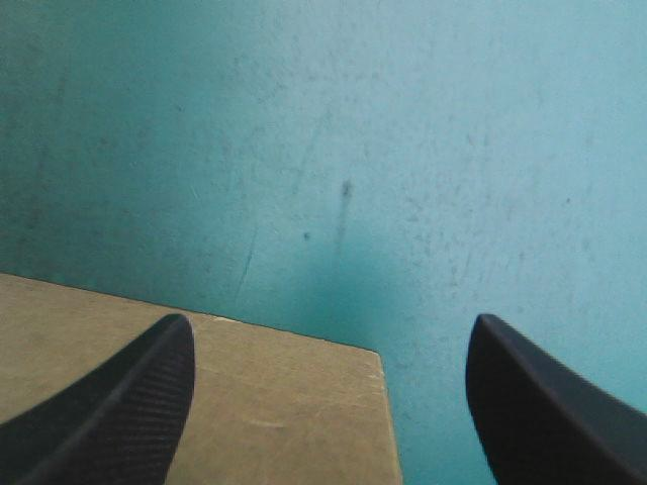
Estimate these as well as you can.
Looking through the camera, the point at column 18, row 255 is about 31 centimetres away.
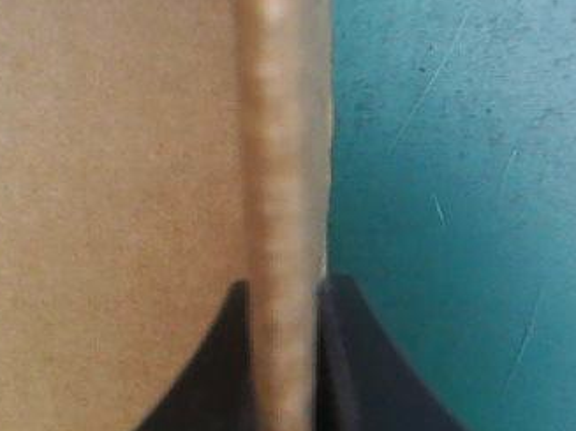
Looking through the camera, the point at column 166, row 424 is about 9 centimetres away.
